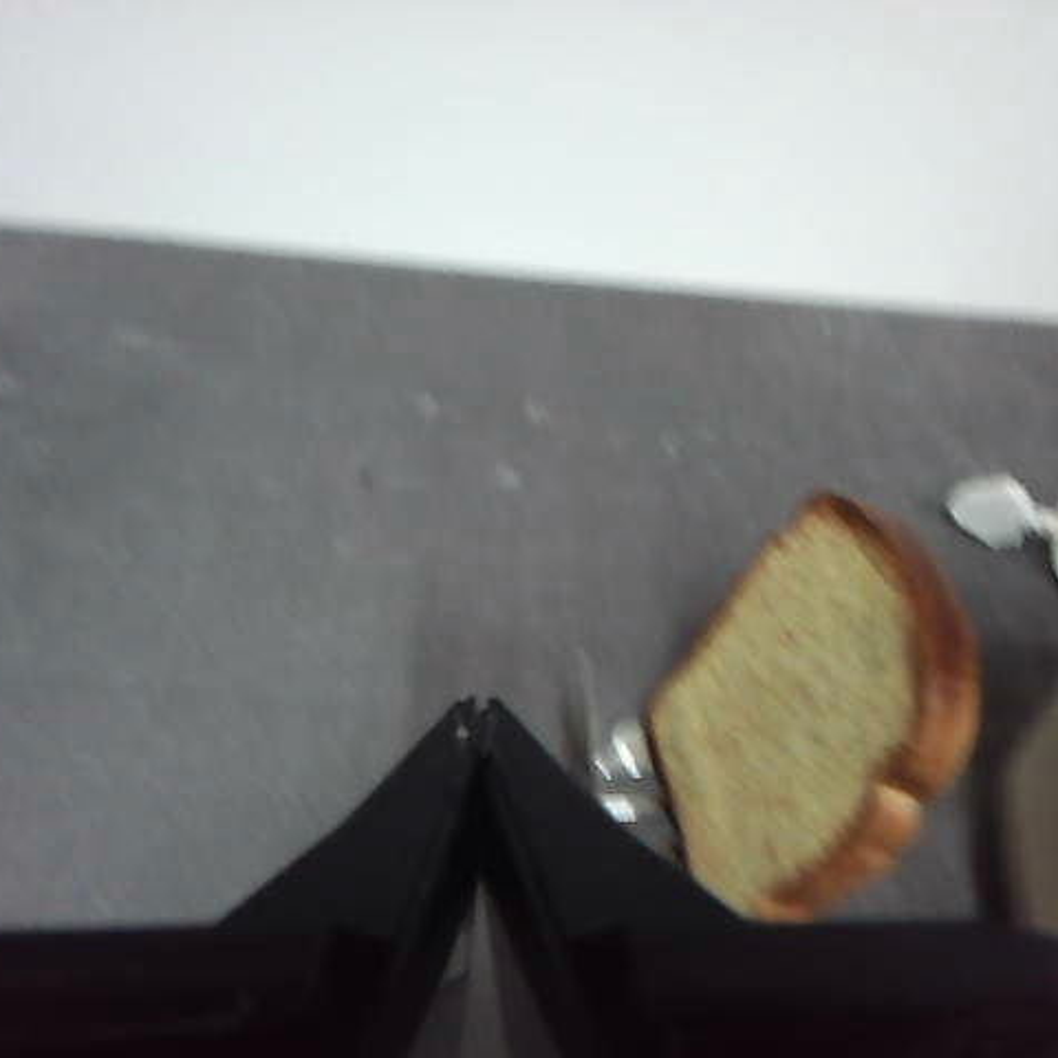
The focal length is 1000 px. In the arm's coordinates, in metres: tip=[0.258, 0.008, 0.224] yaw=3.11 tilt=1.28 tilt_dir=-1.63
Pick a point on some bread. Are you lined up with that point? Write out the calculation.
Bread: pixel (821, 710)
Spot straight below the gripper: below the image
Gap right in the image: about 0.113 m
Gap up in the image: about 0.123 m
Image right, in the arm's axes = (cos(yaw), sin(yaw)) = (cos(3.11), sin(3.11)) = (-1.000, 0.032)
Image up, in the arm's axes = (-sin(yaw), cos(yaw)) = (-0.032, -1.000)
Move = gap right * image right + gap up * image up = 0.113 * (-1.000, 0.032) + 0.123 * (-0.032, -1.000) = (-0.117, -0.119) m
Goal = tip + move = (0.258, 0.008) + (-0.117, -0.119) = (0.141, -0.111) m
Length of the move = sqrt((-0.117)^2 + (-0.119)^2) = 0.167 m
Lined up (within 0.02 m)? 0.167 >= 0.02, so no
